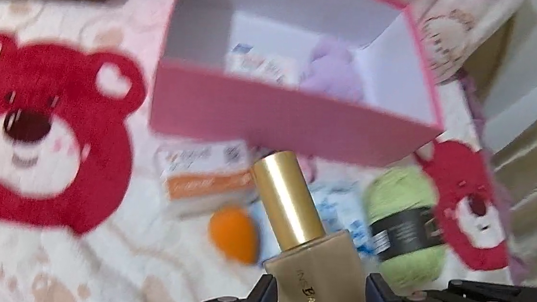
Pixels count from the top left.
Q1. Could you tell me the width of the orange teardrop sponge (cm)? Use a full sentence.
A1. The real-world width of the orange teardrop sponge is close to 4.1 centimeters.

Q2. What's the as-the-crow-flies distance from the green yarn ball at (399, 189) to the orange teardrop sponge at (233, 234) (cm)? Reply in plain English.
A2. Straight-line distance, the green yarn ball at (399, 189) to the orange teardrop sponge at (233, 234): 16.4 centimeters.

Q3. Between the orange teardrop sponge and the green yarn ball, which is at greater depth? Use a full sentence.
A3. As for the orange teardrop sponge and the green yarn ball, the farther away is the green yarn ball.

